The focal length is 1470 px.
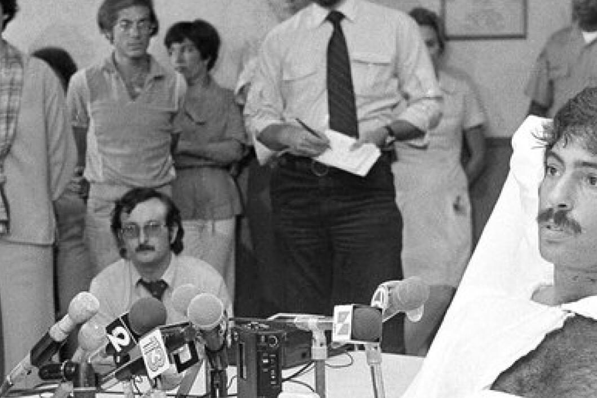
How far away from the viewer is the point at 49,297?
4991 mm

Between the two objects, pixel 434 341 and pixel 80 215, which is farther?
pixel 80 215

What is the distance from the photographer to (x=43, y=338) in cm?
248

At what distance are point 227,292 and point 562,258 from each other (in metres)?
2.13

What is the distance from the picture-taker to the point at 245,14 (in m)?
6.51

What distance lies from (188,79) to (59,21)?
36.7 inches

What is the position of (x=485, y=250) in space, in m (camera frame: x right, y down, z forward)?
(0.35, 0.10, 2.76)

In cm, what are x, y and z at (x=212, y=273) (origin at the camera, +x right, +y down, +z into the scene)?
(-25, 22, 426)

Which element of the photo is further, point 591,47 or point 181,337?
point 591,47

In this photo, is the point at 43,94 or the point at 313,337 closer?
the point at 313,337

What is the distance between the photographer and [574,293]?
96.5 inches

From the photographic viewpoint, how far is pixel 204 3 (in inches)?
256

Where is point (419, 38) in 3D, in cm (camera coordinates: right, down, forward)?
(39, -52, 483)

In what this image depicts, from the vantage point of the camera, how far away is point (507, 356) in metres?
2.33

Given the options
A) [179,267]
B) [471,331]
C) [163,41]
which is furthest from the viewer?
[163,41]

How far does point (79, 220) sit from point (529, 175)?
3.19 meters

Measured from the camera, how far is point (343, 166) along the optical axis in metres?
4.56

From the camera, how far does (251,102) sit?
4.80 meters

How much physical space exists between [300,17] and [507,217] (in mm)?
2335

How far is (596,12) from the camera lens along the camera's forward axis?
5942 millimetres

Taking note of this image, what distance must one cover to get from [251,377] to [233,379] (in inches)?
19.2

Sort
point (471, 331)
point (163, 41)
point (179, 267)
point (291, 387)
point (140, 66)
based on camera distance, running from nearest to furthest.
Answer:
point (471, 331), point (291, 387), point (179, 267), point (140, 66), point (163, 41)

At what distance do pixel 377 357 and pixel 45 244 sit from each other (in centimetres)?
244
